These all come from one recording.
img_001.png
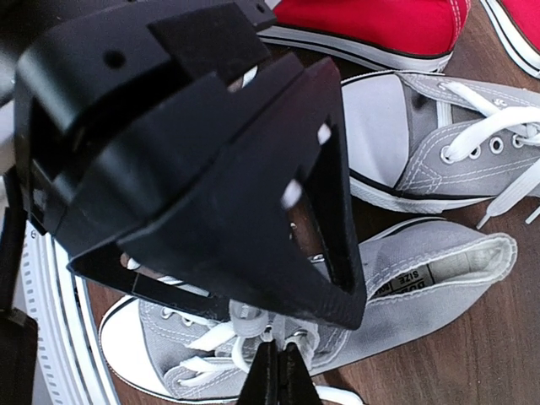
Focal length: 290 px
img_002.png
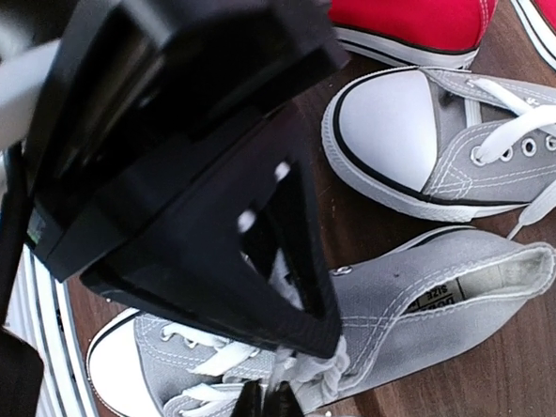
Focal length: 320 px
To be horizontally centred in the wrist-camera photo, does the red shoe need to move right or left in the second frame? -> Left
